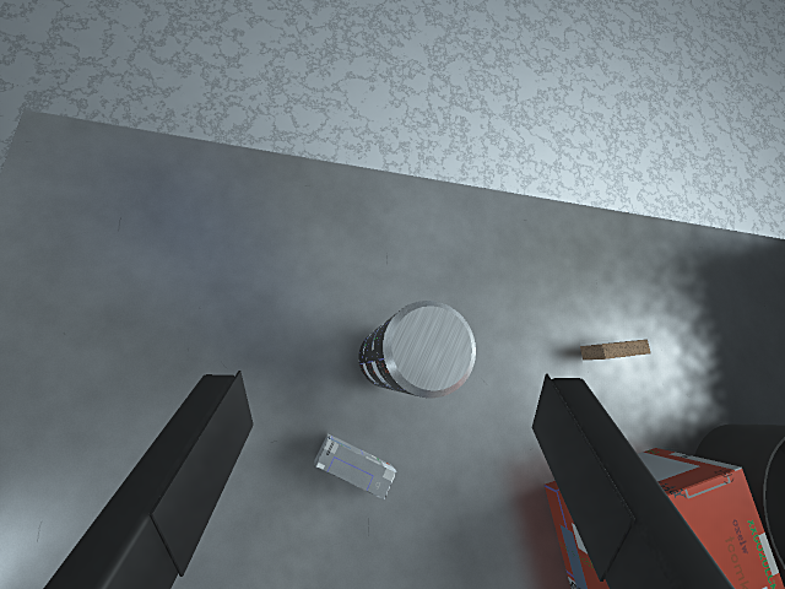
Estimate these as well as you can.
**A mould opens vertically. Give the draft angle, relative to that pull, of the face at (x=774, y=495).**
90°

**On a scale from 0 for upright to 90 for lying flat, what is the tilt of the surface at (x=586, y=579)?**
0°

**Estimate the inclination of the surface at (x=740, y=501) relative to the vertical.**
90°

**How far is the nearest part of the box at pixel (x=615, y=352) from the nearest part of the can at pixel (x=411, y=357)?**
174 millimeters

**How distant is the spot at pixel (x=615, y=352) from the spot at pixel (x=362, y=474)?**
255 millimeters

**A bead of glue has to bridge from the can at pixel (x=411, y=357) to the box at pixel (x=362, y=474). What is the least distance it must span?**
52 millimeters

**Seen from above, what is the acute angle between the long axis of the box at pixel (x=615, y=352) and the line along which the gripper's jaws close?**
7°

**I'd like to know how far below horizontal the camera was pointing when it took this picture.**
73°

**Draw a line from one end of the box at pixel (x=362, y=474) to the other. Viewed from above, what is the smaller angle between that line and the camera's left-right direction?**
26°

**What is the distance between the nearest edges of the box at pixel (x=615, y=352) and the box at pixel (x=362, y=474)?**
216 millimeters

